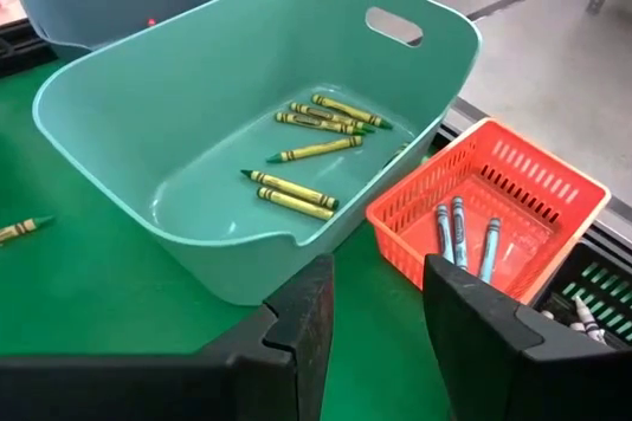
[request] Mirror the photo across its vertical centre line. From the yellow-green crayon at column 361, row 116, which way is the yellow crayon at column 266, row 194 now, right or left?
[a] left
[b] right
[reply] b
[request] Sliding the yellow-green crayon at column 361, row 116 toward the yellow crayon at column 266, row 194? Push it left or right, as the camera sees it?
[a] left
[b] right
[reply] a
